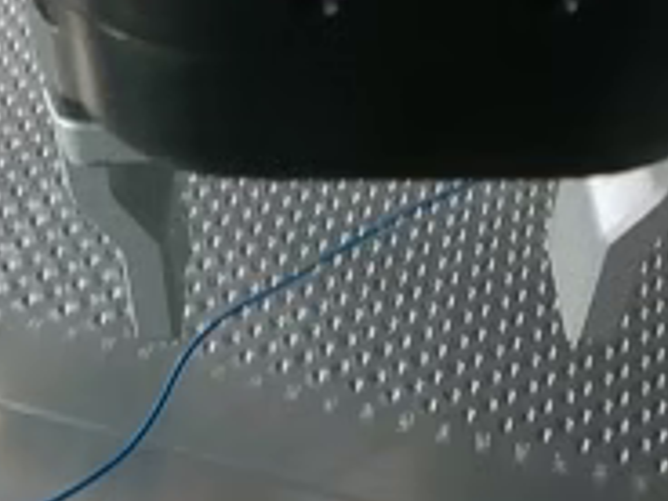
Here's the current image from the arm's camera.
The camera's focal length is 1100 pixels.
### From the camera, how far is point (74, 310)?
58.0 centimeters from the camera.

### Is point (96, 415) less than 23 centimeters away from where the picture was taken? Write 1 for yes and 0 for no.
0

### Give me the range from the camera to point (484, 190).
Maybe 71.2 centimeters.

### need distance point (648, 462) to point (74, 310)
About 30.7 centimeters apart.

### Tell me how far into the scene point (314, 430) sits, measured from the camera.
Maybe 54.8 centimeters.

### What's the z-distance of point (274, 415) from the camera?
55.0 centimeters from the camera.

